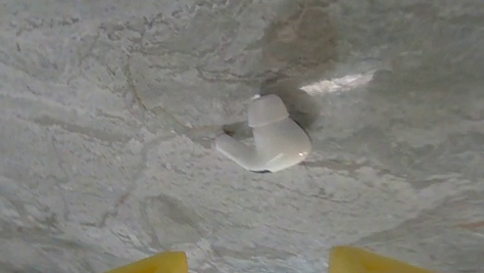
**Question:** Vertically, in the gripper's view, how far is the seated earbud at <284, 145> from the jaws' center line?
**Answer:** up by 15 mm

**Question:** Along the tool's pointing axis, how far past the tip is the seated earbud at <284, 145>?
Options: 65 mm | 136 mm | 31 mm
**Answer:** 31 mm

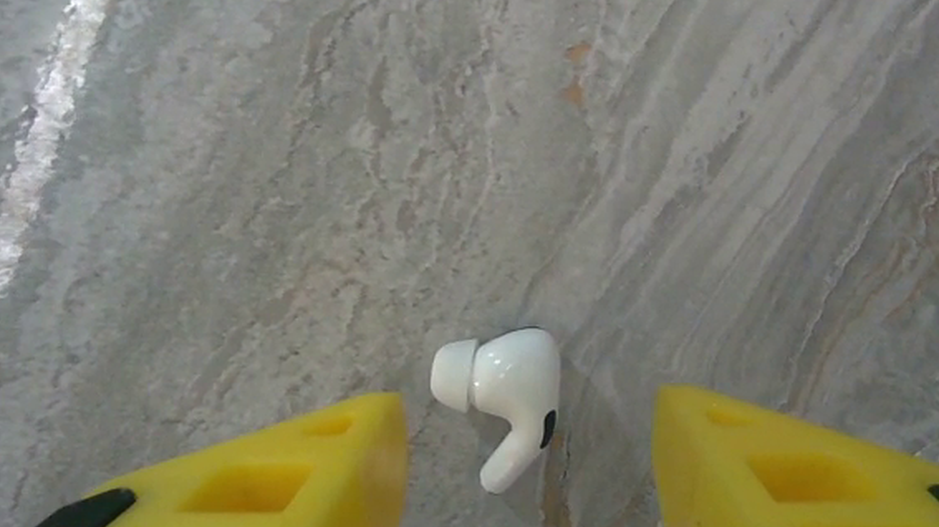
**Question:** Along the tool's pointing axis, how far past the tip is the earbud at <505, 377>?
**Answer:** 19 mm

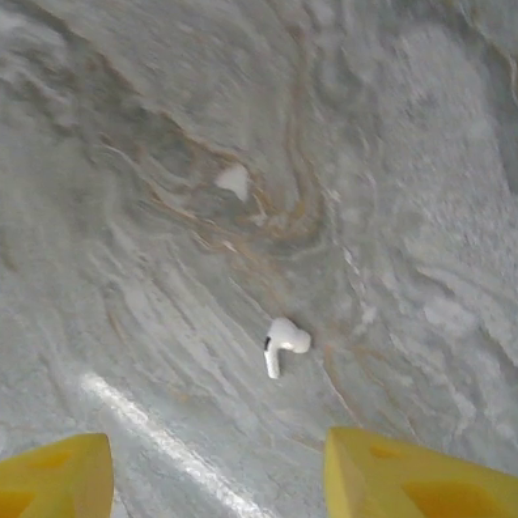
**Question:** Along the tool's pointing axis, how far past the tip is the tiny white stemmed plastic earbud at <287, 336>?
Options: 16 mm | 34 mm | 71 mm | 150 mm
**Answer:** 150 mm

